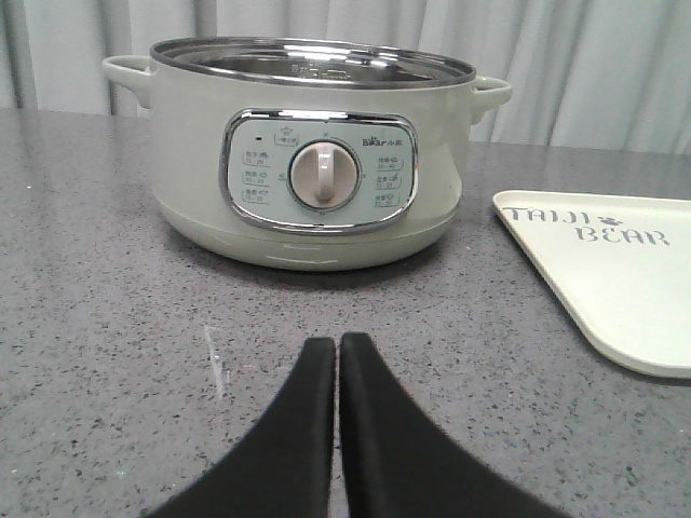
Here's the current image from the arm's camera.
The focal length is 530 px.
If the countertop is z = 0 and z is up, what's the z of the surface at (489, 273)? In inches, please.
0.0
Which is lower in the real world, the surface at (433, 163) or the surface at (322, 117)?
surface at (433, 163)
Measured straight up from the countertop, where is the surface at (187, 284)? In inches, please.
0.0
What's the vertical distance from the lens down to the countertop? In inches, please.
7.3
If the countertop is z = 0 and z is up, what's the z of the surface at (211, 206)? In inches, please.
2.1
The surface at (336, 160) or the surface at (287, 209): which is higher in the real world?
surface at (336, 160)
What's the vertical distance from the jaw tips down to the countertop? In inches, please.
4.2
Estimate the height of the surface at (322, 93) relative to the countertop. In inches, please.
5.1
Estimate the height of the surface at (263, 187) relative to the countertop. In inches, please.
2.9
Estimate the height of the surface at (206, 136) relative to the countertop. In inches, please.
3.9
